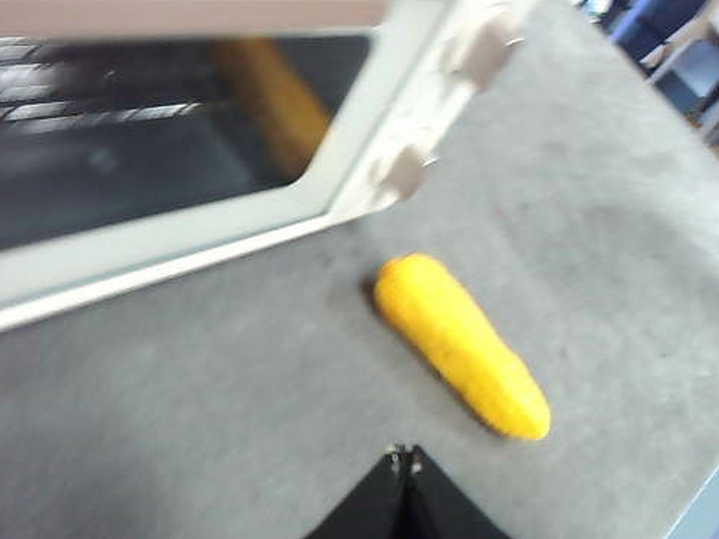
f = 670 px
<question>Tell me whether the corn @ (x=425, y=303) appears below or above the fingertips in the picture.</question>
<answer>Above</answer>
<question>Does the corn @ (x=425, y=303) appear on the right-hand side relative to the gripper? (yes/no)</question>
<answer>Yes</answer>
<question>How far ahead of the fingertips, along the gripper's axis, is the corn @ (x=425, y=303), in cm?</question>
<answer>25.7cm</answer>
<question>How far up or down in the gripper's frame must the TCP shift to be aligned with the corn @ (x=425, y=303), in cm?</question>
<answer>4.6cm down</answer>
